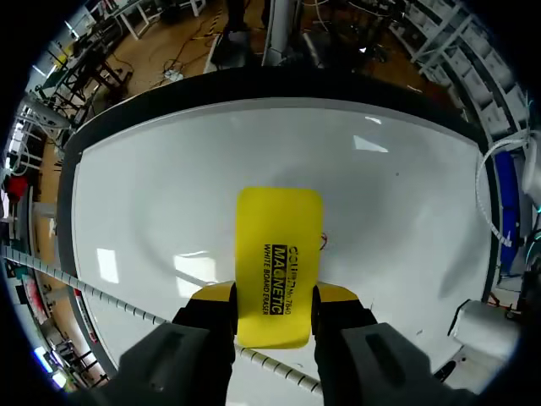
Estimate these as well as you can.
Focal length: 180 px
1. For this image, determine the depth of pixel (409, 249).
1) 300 mm
2) 163 mm
2
2. For pixel (276, 354) and pixel (346, 110), whose distance to the camera is larger?
1) pixel (346, 110)
2) pixel (276, 354)
1
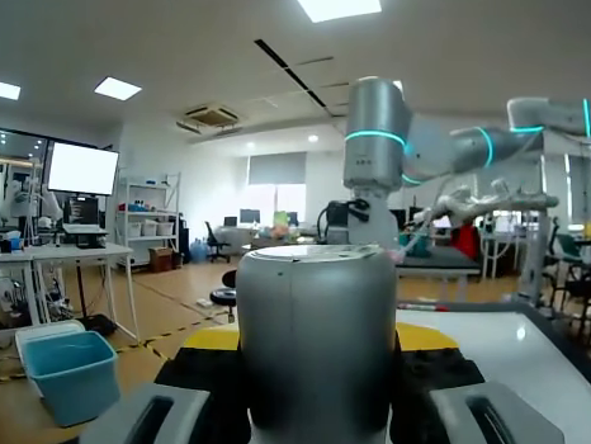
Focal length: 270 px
3. For this image, determine the depth of pixel (230, 199).
1) 9927 mm
2) 6005 mm
2
4. For pixel (345, 194) and pixel (515, 324), whose distance to the camera is larger?
1) pixel (515, 324)
2) pixel (345, 194)
2
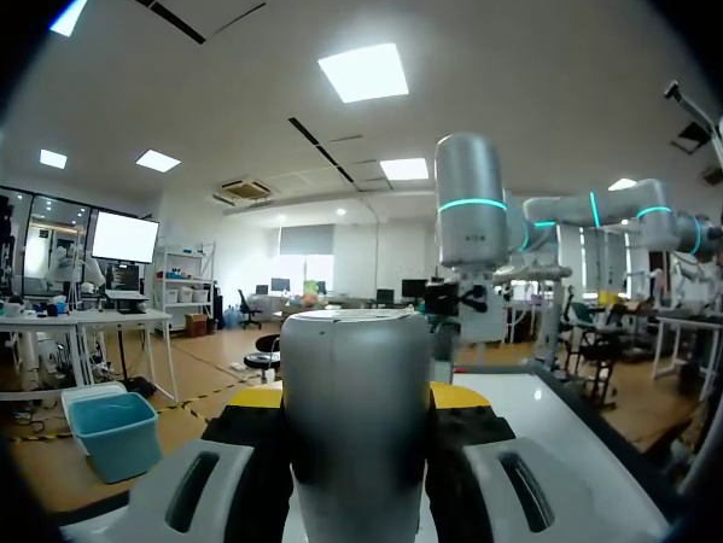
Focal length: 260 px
5. For this image, determine the depth of pixel (339, 155).
1) 677 mm
2) 1419 mm
3) 323 mm
4) 2973 mm
4
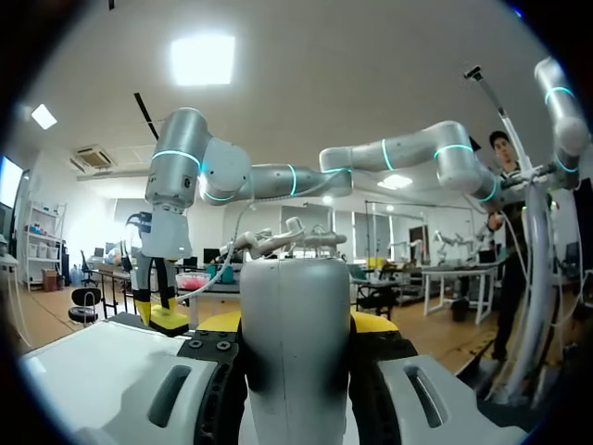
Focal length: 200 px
6. For this image, determine the depth of pixel (227, 163).
1) 349 mm
2) 236 mm
3) 160 mm
4) 516 mm
1
